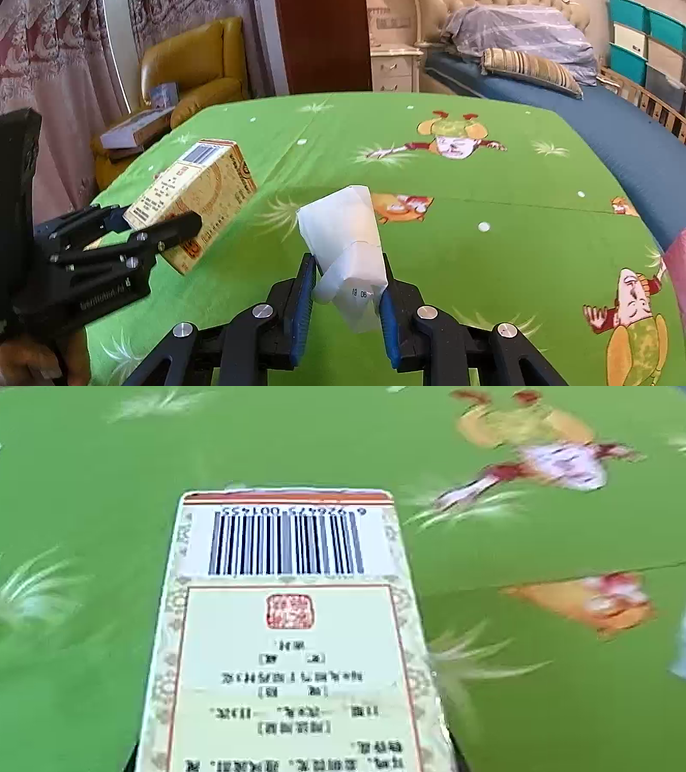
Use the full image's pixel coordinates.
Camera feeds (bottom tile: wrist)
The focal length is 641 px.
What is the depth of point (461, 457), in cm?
34.0
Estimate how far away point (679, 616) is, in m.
0.238
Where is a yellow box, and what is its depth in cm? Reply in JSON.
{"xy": [300, 746], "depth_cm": 10.0}
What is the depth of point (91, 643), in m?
0.217
